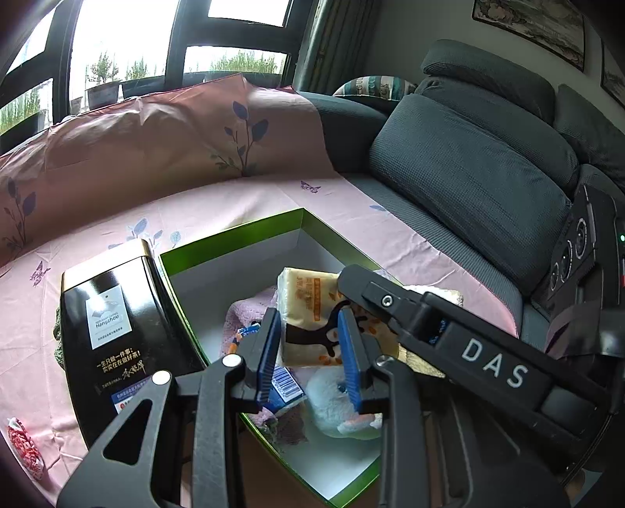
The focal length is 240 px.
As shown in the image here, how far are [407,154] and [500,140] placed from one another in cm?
34.1

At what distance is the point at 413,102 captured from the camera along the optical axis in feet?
2.165

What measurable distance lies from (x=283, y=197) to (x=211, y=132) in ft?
0.764

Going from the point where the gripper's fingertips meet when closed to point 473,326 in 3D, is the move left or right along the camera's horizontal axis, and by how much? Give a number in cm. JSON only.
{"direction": "right", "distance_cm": 4.2}

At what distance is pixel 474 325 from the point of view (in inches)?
2.00

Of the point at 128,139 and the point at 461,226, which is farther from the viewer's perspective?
the point at 461,226

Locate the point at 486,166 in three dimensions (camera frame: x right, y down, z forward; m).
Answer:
(0.497, -0.255, 0.521)

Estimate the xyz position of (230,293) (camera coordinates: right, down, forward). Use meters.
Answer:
(-0.103, 0.047, 0.282)

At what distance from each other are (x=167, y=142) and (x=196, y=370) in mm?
498

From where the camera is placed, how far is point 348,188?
0.620m

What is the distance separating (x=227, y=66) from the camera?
3.011 ft

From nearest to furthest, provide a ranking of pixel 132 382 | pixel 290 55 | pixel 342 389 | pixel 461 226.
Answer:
pixel 132 382 → pixel 342 389 → pixel 461 226 → pixel 290 55

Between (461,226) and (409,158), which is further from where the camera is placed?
(409,158)

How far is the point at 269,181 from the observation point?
53.1 centimetres

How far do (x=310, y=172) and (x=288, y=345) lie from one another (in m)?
0.581

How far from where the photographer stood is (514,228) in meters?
0.471

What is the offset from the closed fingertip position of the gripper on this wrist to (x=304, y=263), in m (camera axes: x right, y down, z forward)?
(-0.013, -0.023, 0.217)

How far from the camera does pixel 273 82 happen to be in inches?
45.50

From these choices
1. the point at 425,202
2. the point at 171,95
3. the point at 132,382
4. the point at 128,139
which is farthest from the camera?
the point at 425,202

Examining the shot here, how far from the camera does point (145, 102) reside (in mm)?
363

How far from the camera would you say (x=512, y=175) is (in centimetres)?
48.1

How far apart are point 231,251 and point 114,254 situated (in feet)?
0.506

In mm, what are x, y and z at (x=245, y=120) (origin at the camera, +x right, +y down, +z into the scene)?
(-156, -311, 474)

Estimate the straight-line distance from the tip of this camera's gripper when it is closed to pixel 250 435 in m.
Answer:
0.147

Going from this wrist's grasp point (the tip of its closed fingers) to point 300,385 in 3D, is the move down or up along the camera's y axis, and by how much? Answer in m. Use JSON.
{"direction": "down", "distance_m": 0.068}

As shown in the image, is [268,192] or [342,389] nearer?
[342,389]

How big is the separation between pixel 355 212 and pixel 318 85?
0.900 metres
